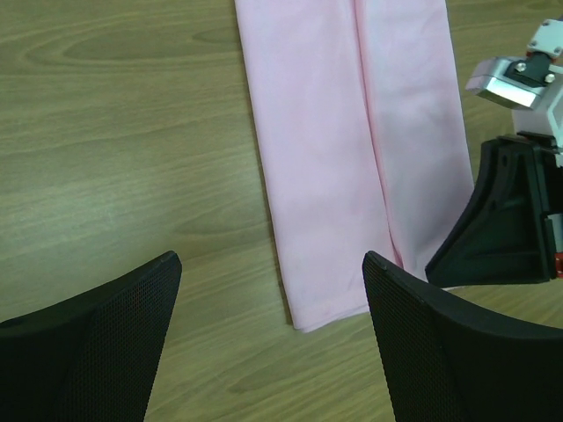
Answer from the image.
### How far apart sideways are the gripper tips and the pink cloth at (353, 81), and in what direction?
7.2 centimetres right

